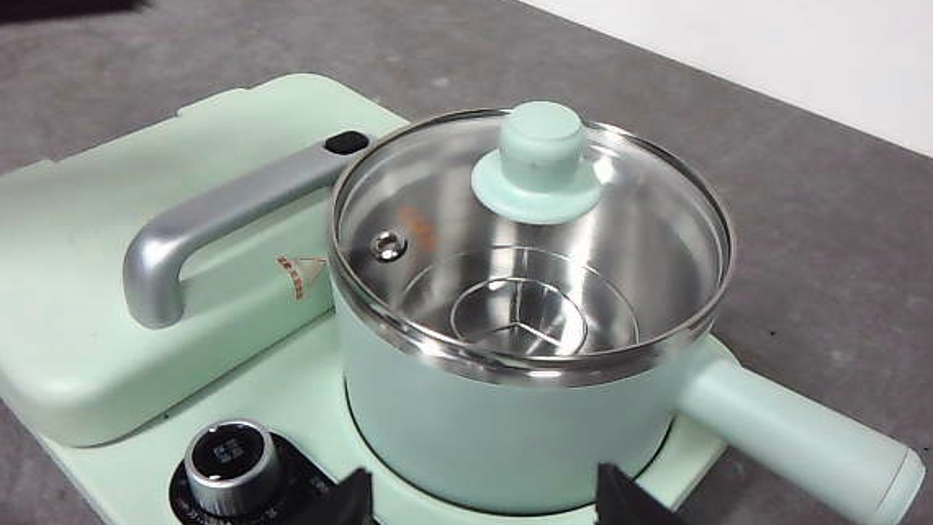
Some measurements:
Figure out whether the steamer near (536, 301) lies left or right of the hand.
The steamer near (536, 301)? right.
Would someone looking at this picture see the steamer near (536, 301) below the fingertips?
No.
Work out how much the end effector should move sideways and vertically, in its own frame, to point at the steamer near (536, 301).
Go 2.2 cm right and 3.6 cm down.
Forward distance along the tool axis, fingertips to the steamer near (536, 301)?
19.0 cm along the approach axis.
